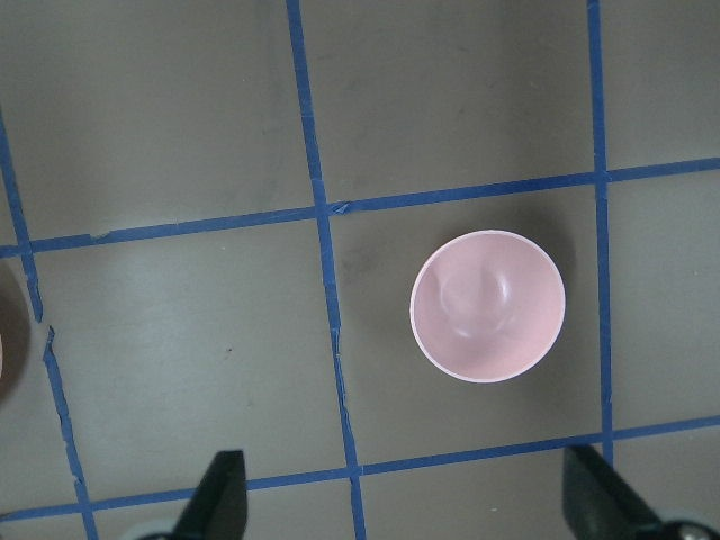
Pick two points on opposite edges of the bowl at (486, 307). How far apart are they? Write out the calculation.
True span ≈ 12.0 cm
Edge pixels: (488, 231), (488, 383)
Span in the image = 383 − 231 = 152 px
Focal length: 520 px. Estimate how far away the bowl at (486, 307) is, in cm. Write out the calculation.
Depth = focal length × true span ÷ span in the image = 520 × 12.0 ÷ 152 = 41.1 cm
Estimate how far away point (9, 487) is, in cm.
46.0
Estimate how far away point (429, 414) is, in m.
0.47
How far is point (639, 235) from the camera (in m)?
0.45
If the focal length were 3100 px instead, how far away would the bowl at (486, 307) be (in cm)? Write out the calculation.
Depth = focal length × true span ÷ span in the image = 3100 × 12.0 ÷ 152 = 244.7 cm
